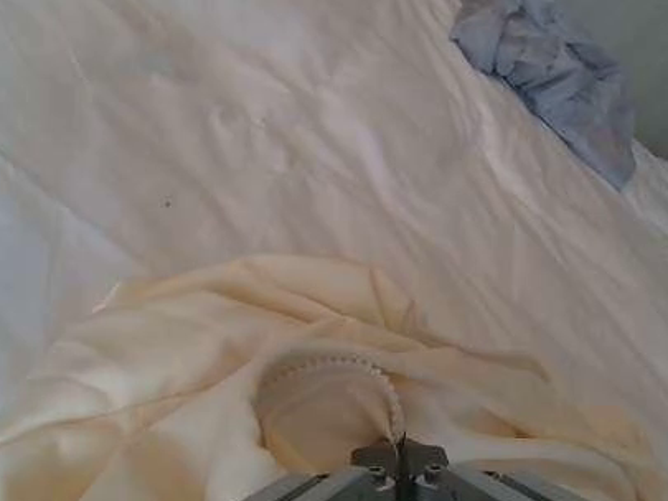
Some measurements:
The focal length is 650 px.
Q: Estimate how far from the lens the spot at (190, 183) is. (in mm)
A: 381 mm from the camera.
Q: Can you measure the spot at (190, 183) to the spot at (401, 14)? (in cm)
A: 62.6 cm
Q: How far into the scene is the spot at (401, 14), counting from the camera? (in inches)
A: Somewhere near 35.9 in.
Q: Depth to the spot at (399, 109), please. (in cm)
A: It's about 64.2 cm away.
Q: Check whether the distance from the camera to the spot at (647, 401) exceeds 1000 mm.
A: nope
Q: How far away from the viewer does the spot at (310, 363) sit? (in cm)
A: Depth: 22.0 cm.
